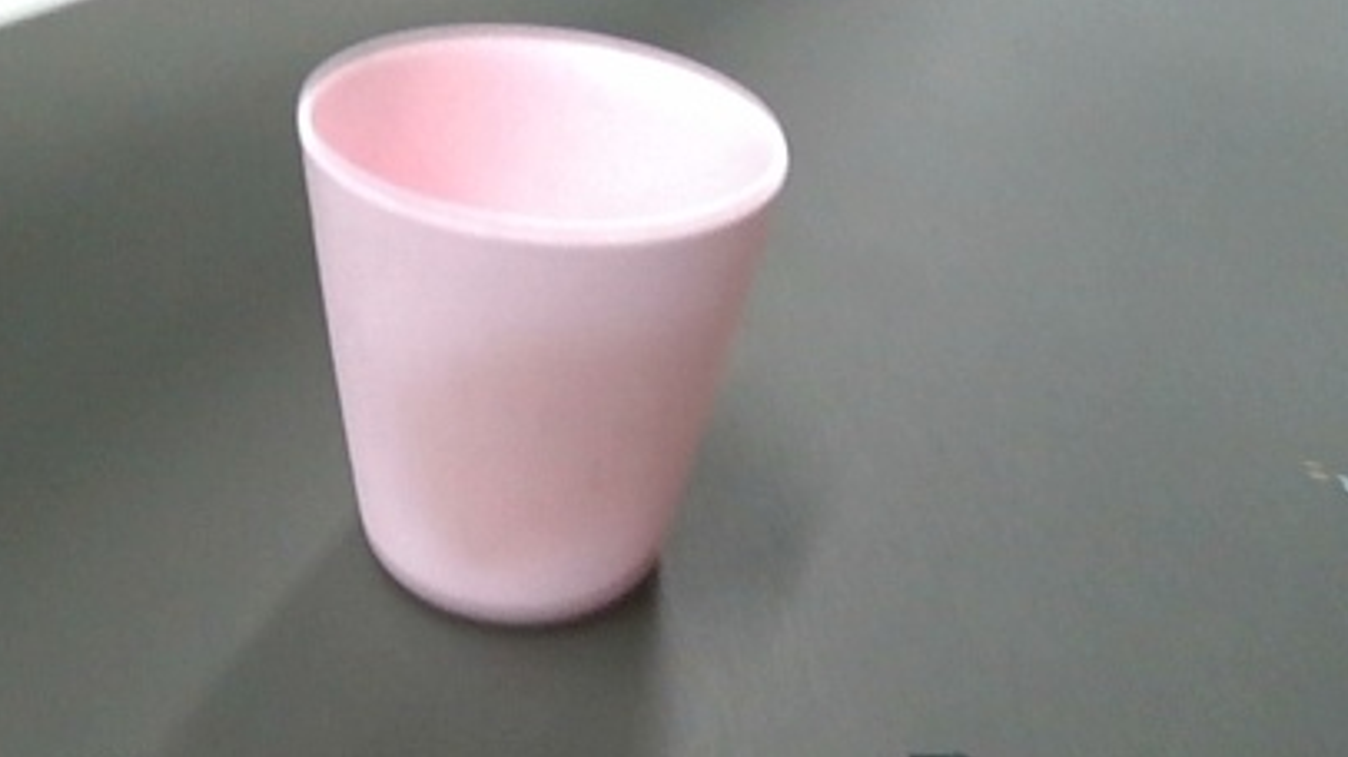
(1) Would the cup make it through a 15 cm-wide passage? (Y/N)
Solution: Y
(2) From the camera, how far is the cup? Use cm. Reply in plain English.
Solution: Roughly 17.5 cm from the viewpoint.
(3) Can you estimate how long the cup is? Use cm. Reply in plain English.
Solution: That's around 10.1 cm.
